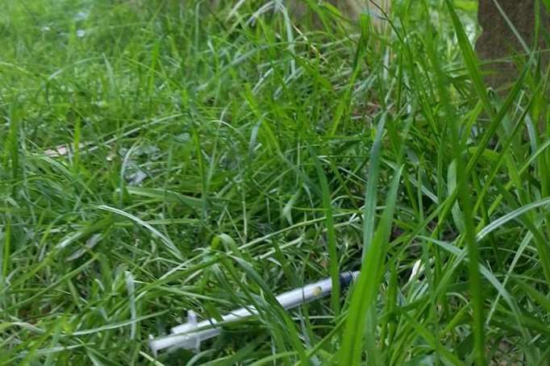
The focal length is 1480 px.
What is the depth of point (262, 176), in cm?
77.0
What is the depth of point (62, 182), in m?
0.757
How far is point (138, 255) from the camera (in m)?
0.701
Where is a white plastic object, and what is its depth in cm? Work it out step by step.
Position in the image: (214, 329)
Edge pixels: (149, 347), (357, 274)
Apparent span = √((357 - 149)² + (347 - 274)²) = 220 px
True span ≈ 9.5 cm
Distance from the camera = focal length · true span / apparent span = 1480 · 9.5 / 220 = 63.9 cm
